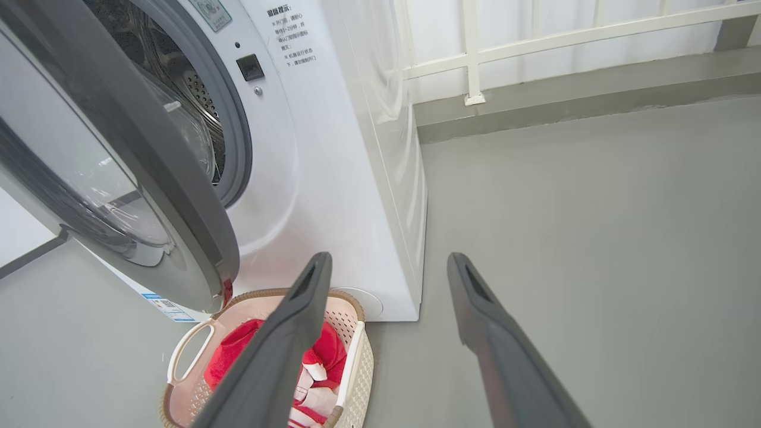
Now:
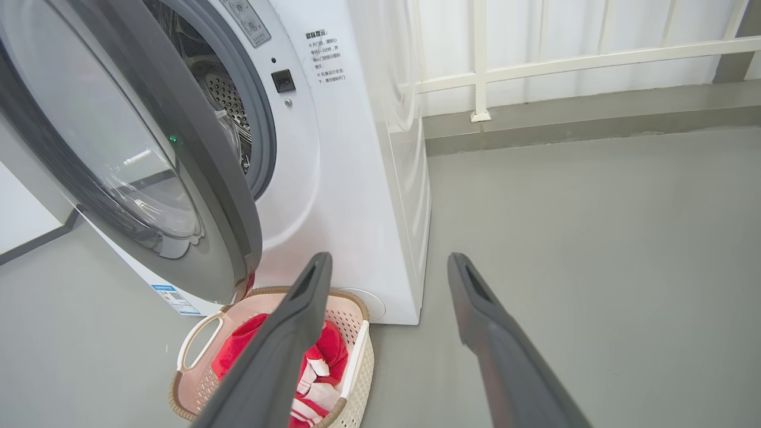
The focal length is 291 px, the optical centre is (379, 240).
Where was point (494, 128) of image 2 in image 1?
[489, 110]
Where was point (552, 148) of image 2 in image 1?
[550, 128]
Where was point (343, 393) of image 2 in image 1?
[340, 399]
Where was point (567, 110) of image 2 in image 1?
[564, 88]
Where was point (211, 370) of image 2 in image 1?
[204, 379]
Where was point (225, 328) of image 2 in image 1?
[217, 335]
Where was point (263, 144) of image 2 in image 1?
[237, 140]
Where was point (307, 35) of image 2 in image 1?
[269, 13]
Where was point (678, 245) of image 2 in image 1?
[687, 223]
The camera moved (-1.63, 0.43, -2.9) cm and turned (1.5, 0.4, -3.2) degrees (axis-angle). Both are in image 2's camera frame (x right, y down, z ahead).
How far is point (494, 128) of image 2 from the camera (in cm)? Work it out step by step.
Same point in image 1: (489, 110)
Lens distortion: small
With the camera's turn undone = (489, 110) rotated by (-1.5, -0.4, 3.2) degrees = (492, 126)
Disparity in x = 492 - 494 = -2 px, too small to triangulate
Depth by eye ≈ 112.7 cm
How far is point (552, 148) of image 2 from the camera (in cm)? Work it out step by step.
Same point in image 1: (550, 128)
Lens distortion: small
With the camera's turn undone = (550, 128) rotated by (-1.5, -0.4, 3.2) degrees = (551, 147)
Disparity in x = 551 - 552 = -1 px, too small to triangulate
Depth by eye ≈ 108.2 cm
